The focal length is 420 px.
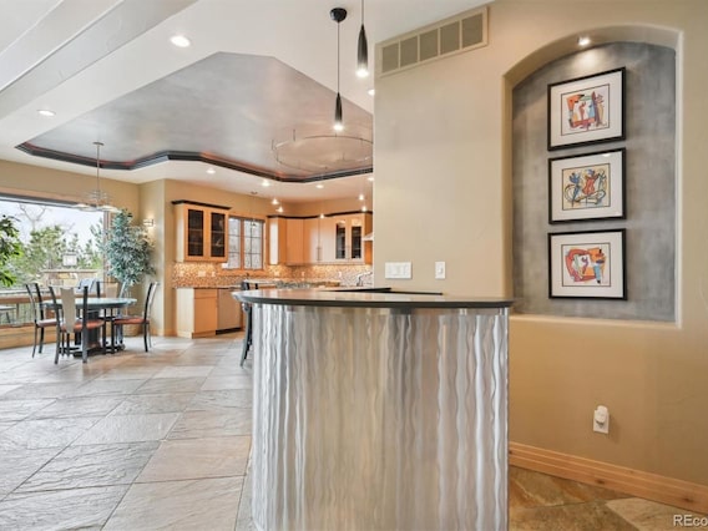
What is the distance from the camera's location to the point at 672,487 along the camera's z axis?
2.14m

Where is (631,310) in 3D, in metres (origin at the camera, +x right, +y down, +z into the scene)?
(1.59, 0.26, 2.37)

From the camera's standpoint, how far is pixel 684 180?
2.11m

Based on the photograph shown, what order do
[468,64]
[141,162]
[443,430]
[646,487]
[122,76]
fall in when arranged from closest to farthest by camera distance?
[443,430]
[646,487]
[468,64]
[122,76]
[141,162]

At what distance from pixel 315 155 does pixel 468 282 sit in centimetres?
395

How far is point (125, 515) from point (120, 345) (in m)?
4.67

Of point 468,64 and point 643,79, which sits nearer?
point 643,79

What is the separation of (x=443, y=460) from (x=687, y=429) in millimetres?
1451

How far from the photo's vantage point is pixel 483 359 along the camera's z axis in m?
1.63

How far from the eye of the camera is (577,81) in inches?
98.7

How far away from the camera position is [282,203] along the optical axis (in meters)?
9.43

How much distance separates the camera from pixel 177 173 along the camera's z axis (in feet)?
22.8

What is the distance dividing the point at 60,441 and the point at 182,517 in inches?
57.8

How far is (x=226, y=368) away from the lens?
16.5ft

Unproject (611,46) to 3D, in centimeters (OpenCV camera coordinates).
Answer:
(150, -127, 242)

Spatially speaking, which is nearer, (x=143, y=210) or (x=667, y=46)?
(x=667, y=46)

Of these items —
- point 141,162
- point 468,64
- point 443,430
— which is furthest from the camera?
point 141,162

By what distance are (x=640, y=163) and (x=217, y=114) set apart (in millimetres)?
4021

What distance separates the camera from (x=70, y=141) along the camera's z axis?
5600mm

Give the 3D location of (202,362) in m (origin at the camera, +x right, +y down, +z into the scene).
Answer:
(-1.95, 1.24, 5.35)

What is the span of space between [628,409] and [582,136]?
1.58 metres

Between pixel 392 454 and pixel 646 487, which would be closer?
pixel 392 454

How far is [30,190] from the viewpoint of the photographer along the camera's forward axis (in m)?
6.32
